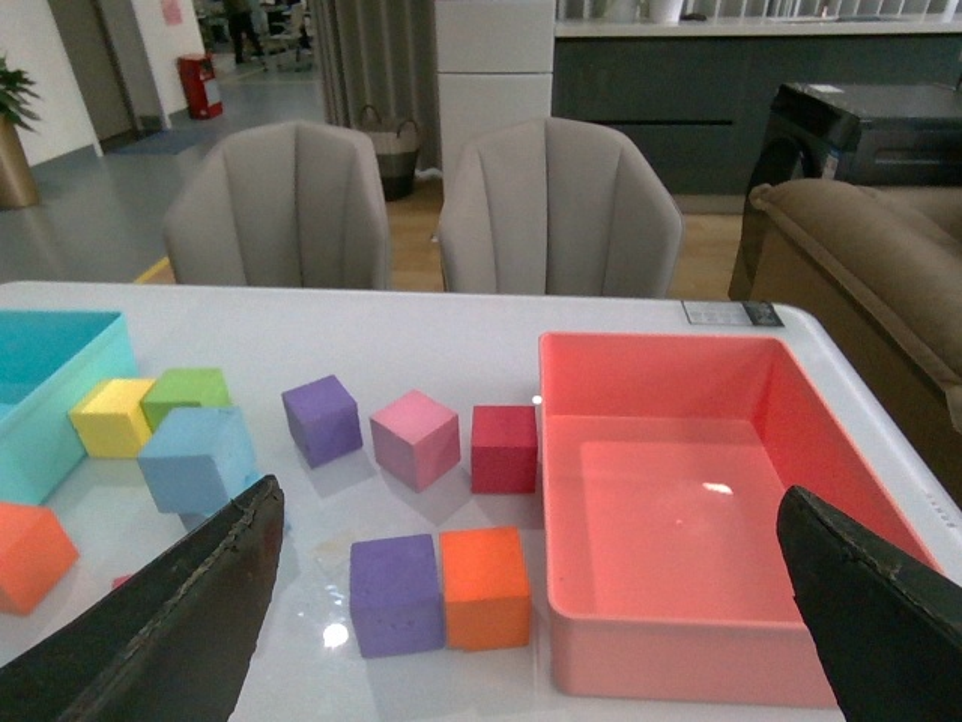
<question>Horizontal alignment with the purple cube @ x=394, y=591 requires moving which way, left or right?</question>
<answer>Left</answer>
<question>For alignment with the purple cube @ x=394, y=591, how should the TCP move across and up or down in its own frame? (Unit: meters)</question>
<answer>0.068 m to the left / 0.265 m down</answer>
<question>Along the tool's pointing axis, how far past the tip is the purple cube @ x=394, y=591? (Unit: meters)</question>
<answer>0.198 m</answer>
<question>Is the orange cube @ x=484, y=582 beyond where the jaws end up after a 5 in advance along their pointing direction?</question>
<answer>Yes</answer>
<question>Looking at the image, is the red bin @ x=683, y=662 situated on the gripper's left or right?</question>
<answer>Right</answer>
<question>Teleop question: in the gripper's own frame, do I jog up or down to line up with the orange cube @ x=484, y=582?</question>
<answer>Down</answer>
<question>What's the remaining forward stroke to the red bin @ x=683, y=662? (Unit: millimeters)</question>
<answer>153 mm</answer>
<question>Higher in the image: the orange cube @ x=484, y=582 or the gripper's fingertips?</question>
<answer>The gripper's fingertips</answer>
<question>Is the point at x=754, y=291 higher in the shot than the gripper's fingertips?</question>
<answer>Yes</answer>
